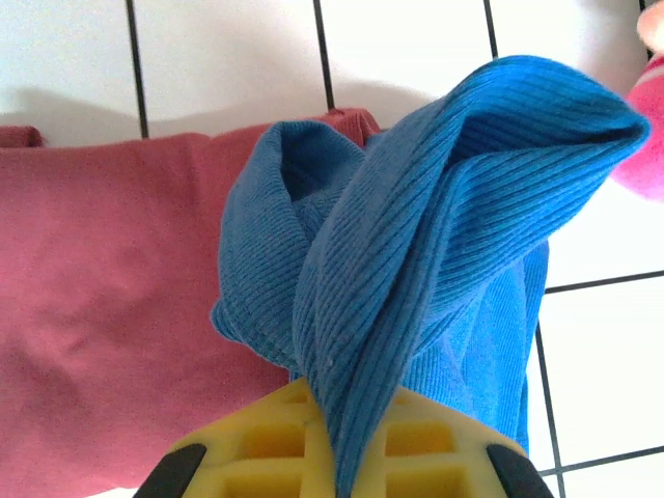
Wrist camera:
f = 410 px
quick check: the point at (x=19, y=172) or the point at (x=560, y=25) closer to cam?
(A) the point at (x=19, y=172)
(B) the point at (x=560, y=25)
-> A
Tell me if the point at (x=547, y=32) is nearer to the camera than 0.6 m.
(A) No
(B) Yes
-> B
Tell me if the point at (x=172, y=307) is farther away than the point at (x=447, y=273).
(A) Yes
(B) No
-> A
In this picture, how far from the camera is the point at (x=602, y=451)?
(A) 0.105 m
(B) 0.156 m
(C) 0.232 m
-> C
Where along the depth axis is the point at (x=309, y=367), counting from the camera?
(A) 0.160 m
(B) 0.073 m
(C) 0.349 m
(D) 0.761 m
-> B
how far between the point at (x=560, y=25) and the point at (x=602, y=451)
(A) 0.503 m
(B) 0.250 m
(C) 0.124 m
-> B
